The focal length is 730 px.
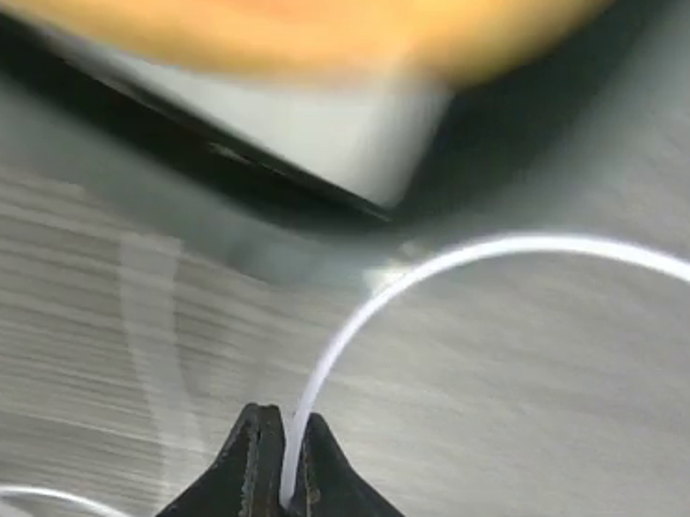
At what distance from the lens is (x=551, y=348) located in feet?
0.670

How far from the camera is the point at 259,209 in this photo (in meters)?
0.175

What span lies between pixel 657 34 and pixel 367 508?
6.38 inches

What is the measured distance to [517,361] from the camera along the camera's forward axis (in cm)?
20.2

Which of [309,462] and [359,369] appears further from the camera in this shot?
[359,369]

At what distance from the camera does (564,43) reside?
0.193 m

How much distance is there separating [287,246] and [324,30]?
0.299ft

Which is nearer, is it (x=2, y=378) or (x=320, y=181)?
(x=320, y=181)

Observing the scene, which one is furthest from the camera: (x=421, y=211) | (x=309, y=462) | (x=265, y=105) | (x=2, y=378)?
(x=421, y=211)

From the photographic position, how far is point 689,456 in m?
0.224

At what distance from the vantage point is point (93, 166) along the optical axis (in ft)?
0.534

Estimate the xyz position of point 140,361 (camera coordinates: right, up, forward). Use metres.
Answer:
(-0.049, -0.025, 0.171)

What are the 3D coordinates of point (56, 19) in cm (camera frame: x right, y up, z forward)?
(-3.3, 2.7, 8.5)

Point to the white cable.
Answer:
(523, 250)

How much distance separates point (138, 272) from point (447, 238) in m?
0.078

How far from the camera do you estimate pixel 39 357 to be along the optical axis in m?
0.164

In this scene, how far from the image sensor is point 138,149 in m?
0.166

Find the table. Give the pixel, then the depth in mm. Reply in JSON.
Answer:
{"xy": [672, 501], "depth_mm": 224}

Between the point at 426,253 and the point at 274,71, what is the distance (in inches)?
4.07
